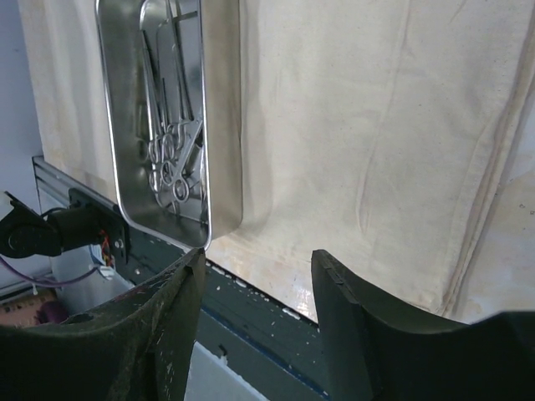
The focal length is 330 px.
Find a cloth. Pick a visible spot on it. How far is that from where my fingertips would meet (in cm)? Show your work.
Where the fingertips would meet: pixel (259, 248), depth ≈ 14.9 cm
Cloth: pixel (381, 104), depth ≈ 19.8 cm
Forward = object depth − fingertip depth = 19.8 − 14.9 = 4.9 cm
Right of the fingertips ≈ 7.3 cm
Down from the fingertips ≈ -8.0 cm
Distance = √(forward² + right² + down²) = √(4.9² + 7.3² + (-8.0)²) = 11.9 cm
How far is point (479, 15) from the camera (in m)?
0.158
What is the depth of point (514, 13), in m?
0.150
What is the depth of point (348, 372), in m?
0.085
